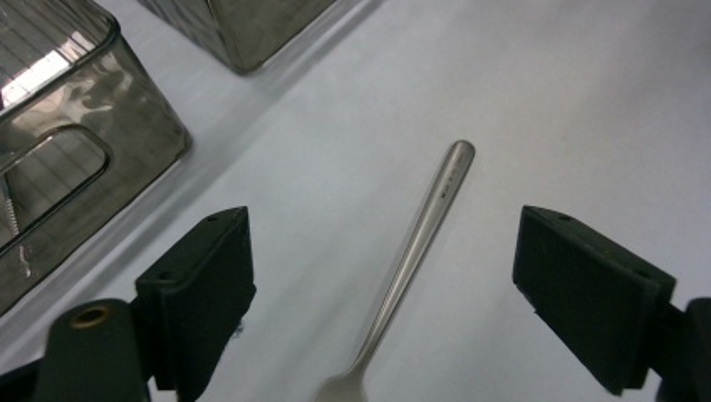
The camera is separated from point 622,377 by 6.9 cm.
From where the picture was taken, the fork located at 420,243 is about 17.8 cm away.
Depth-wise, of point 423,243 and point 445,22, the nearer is point 423,243.
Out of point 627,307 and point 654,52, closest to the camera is point 627,307.
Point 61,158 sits 18.7 cm from the camera.
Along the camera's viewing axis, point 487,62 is 21.9 cm out.
